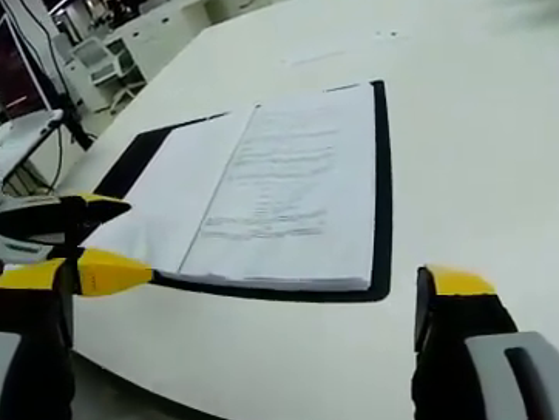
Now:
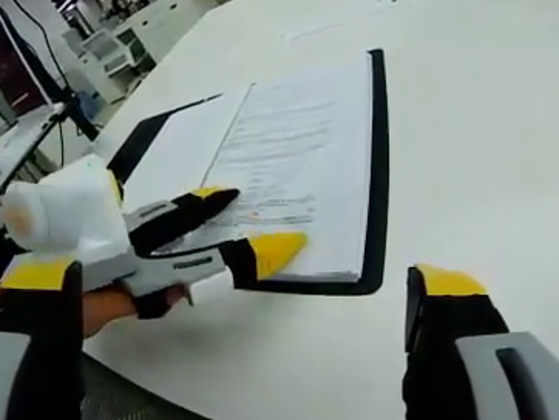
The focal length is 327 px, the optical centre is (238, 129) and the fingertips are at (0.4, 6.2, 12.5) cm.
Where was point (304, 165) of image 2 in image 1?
[313, 185]
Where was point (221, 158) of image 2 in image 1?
[230, 174]
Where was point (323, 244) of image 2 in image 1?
[333, 255]
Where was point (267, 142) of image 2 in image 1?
[275, 162]
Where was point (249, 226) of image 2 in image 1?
[260, 239]
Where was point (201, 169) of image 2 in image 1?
[210, 184]
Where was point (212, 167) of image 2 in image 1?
[221, 183]
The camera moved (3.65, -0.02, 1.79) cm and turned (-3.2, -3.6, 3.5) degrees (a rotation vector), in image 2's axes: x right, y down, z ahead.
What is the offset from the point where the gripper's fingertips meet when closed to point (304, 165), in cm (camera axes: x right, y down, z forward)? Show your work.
Match in image 1: (313, 185)
Lens distortion: small
Corrected for the turn = (313, 185) rotated by (3.2, 3.6, -3.5) degrees = (337, 162)
Shift in x = 337 - 304 = 33 px
Pixels from centre = 337 - 238 = 99 px
Depth = (focal length × move right - pixels from centre × move ahead) / shift = (327 × 3.65 - 99 × 1.79) / 33 = (1193.55 - 177.21) / 33 = 1016.34 / 33 = 30.8 cm
Right of the camera ≈ 6.4 cm
Down from the camera ≈ 3.5 cm
Offset = (right, down, depth) - fingertips = (6.4, 3.5, 30.8) - (0.4, 6.2, 12.5) = (6.0, -2.7, 18.3) cm
Is that point where the fingertips would close? no
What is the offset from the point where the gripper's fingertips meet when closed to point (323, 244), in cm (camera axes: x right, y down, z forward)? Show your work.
Match in image 1: (333, 255)
Lens distortion: too large to triangulate
Depth by eye ≈ 22.3 cm
Right of the camera ≈ 6.2 cm
Down from the camera ≈ 8.4 cm
Offset = (right, down, depth) - fingertips = (6.2, 8.4, 22.3) - (0.4, 6.2, 12.5) = (5.8, 2.2, 9.8) cm
Is that point where the fingertips would close? no
